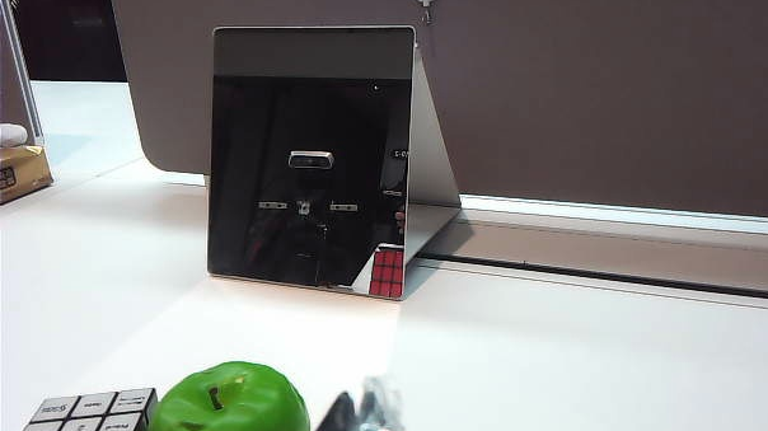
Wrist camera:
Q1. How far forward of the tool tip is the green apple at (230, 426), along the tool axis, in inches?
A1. Around 4.1 in

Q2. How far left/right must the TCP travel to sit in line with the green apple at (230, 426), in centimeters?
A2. 7.7 cm to the left

